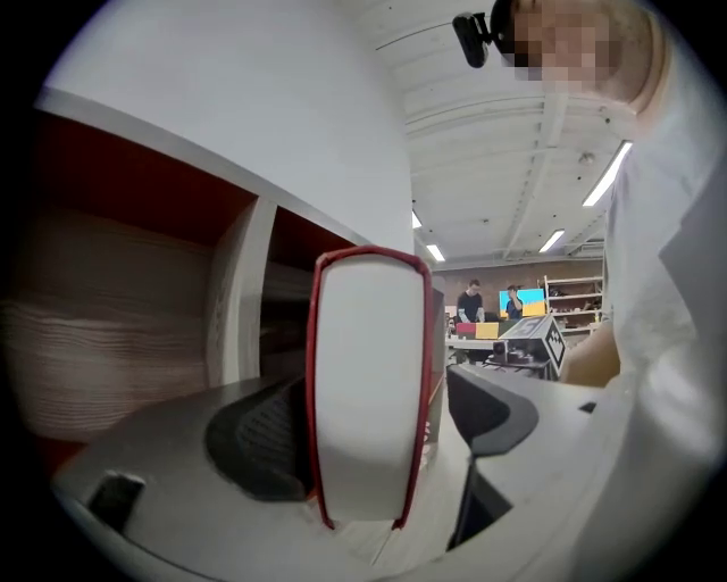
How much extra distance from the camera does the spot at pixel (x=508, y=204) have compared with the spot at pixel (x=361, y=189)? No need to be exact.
about 173 cm
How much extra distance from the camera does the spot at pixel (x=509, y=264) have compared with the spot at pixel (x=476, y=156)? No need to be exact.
about 273 cm
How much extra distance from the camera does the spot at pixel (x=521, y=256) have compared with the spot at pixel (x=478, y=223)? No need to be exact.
about 103 cm
